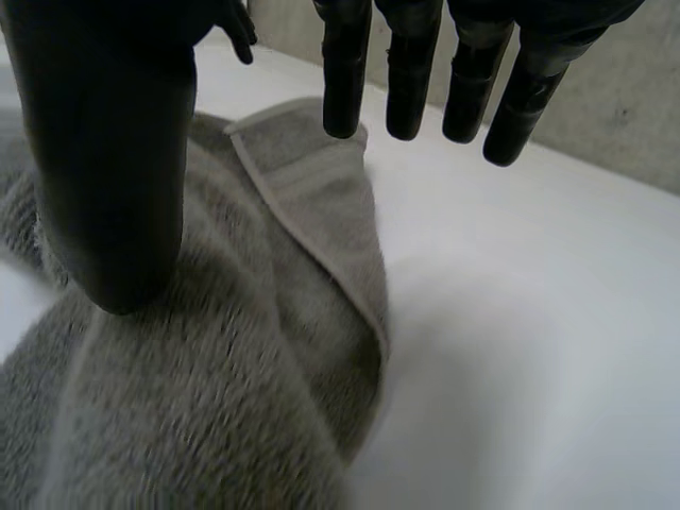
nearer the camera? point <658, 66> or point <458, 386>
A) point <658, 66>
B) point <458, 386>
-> B
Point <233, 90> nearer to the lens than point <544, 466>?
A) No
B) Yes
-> A
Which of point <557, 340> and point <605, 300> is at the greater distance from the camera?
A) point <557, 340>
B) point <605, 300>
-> B
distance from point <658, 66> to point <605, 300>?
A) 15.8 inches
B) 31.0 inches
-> A
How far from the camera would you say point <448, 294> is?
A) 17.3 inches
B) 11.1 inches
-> B
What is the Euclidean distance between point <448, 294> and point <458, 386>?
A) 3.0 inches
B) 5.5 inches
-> A
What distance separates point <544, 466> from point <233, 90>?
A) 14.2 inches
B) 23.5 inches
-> B
